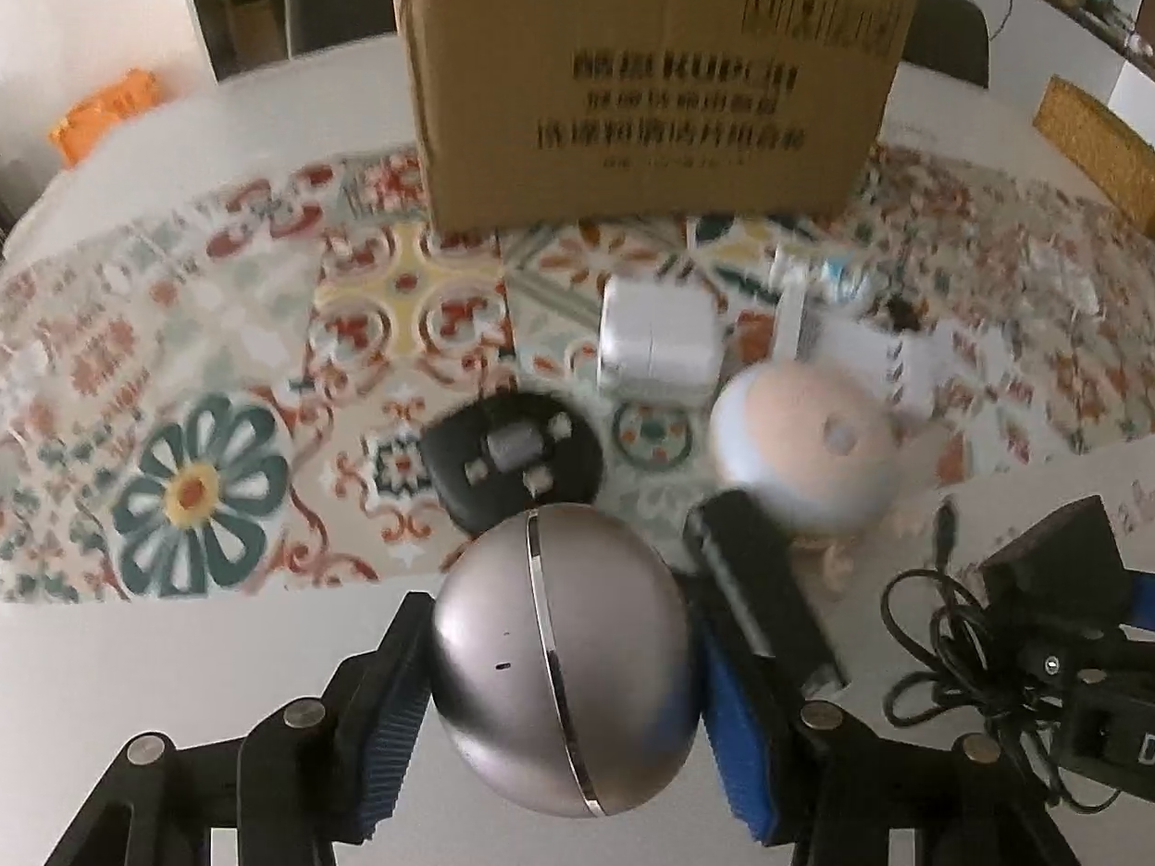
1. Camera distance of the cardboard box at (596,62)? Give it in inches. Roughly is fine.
approximately 8 inches
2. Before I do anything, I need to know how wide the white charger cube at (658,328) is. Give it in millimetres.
approximately 43 millimetres
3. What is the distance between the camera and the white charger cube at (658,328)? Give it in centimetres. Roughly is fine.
approximately 19 centimetres
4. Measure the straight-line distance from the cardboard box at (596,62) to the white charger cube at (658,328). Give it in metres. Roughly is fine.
approximately 0.12 metres
